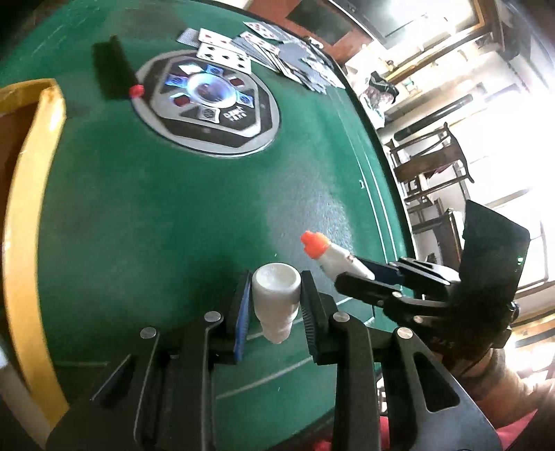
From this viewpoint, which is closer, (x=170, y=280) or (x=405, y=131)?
(x=170, y=280)

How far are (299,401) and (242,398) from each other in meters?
0.066

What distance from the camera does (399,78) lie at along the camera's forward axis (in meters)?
1.555

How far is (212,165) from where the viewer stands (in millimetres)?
183

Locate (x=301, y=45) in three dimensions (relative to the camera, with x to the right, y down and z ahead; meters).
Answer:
(0.069, -0.458, 0.398)

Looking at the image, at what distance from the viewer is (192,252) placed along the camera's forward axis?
0.153m

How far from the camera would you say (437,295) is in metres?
0.152

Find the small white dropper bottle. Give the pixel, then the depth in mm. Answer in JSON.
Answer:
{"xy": [276, 305], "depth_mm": 105}

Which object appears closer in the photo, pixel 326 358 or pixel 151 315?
pixel 326 358

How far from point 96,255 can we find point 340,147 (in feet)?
1.153

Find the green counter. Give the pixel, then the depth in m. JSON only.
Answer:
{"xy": [173, 208], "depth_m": 0.153}

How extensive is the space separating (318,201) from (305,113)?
152 mm

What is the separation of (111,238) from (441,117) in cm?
299.0

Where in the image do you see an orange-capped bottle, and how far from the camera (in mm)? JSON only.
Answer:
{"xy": [330, 257], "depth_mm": 163}

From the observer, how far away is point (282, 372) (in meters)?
0.162

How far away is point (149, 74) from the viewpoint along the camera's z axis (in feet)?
0.533

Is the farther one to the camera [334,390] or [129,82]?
[334,390]

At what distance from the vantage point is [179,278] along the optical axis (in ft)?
0.463

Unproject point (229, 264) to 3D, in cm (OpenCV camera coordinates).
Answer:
(-3.6, 3.2, 16.7)

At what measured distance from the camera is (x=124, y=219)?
0.128 metres
